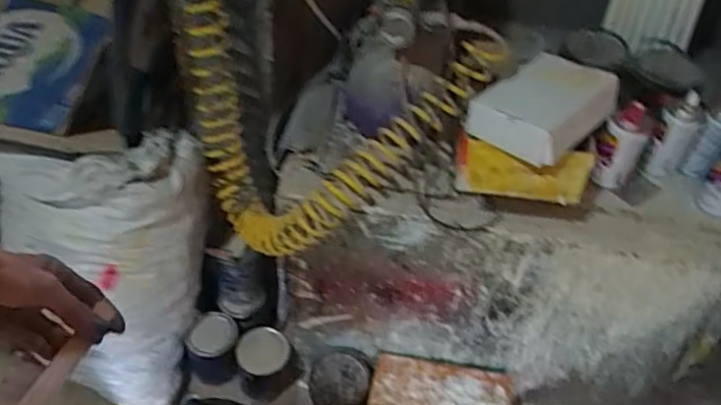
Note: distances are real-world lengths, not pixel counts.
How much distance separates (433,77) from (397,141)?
0.120 meters

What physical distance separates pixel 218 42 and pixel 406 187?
0.395 meters

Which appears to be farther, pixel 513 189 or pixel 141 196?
pixel 141 196

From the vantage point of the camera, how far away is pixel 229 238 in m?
1.170

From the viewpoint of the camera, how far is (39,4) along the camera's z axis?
4.161ft

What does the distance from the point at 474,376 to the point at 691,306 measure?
0.437m

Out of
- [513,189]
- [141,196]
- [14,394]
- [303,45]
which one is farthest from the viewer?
[14,394]

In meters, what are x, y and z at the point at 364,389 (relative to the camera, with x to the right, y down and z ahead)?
(0.008, 0.388, 1.185)

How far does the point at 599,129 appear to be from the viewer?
96.1 centimetres

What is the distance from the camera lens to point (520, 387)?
1253 mm

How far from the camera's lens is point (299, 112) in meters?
1.134

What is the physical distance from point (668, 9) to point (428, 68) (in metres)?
0.664

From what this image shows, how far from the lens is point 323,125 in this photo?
1.071 metres

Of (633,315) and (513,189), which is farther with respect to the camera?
(633,315)

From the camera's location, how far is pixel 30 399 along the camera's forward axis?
1.290 metres

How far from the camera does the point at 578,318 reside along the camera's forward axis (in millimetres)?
1053

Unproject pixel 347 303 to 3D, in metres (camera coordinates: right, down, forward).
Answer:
(-0.025, 0.201, 1.139)

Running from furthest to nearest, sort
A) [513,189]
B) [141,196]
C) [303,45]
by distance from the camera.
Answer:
[303,45] > [141,196] > [513,189]

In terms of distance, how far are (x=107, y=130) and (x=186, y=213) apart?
0.205 m

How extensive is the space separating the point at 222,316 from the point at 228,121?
0.511 metres

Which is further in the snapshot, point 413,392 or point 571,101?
point 413,392

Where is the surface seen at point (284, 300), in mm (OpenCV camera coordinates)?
(-153, 198, 1157)

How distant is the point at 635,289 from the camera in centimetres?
96.5
